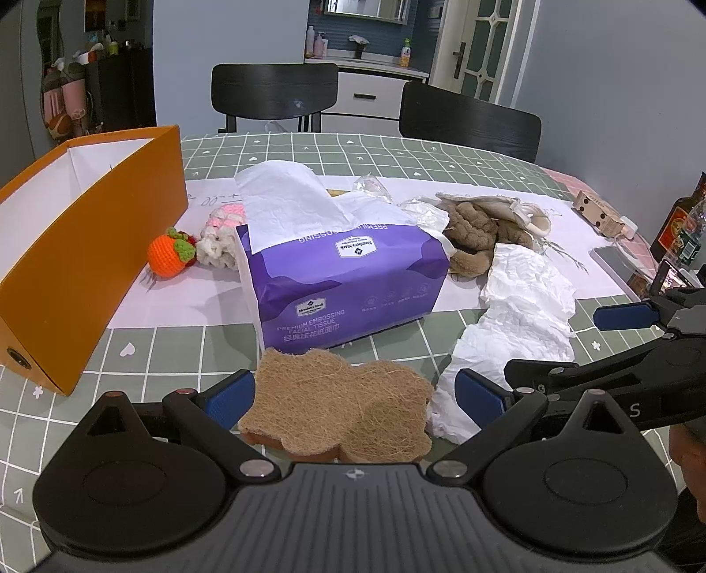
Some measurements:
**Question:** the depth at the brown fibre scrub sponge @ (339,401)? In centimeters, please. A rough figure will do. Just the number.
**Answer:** 20

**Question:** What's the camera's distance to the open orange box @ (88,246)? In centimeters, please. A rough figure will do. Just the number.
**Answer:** 19

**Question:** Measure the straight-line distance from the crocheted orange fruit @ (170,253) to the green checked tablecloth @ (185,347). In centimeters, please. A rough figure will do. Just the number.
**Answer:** 9

